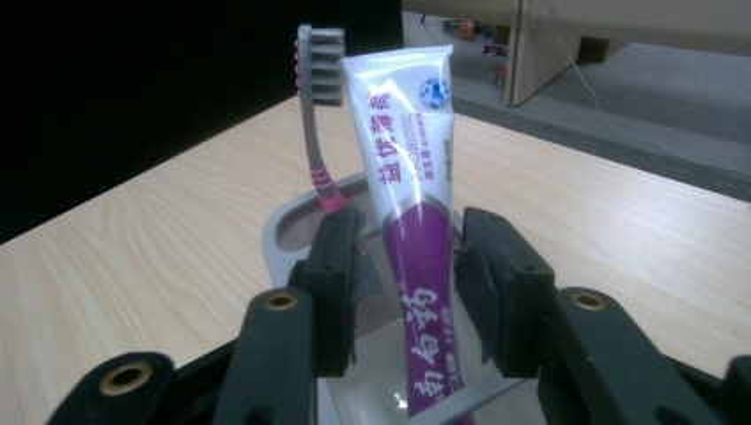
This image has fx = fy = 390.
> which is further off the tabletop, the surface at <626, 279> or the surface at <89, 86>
The surface at <89, 86>
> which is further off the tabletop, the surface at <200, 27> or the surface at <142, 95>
The surface at <200, 27>
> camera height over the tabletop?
23 centimetres
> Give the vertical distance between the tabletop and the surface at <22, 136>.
5 centimetres
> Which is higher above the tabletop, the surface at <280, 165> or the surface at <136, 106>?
The surface at <136, 106>
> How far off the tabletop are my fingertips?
14 centimetres
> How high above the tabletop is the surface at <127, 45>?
10 centimetres
